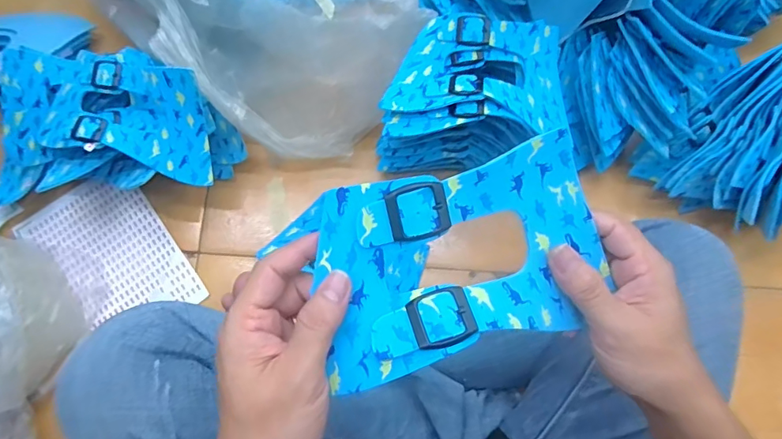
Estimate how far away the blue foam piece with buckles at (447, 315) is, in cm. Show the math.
Edge pixels: (256, 256), (575, 164)
Actual size ~ 18.4 cm
Size in pixels = sqrt((575 - 256)**2 + (256 - 164)**2) = 332 px
Focal length ~ 480 px
Depth = focal length * actual size / size in pixels = 480 * 18.4 / 332 = 26.6 cm
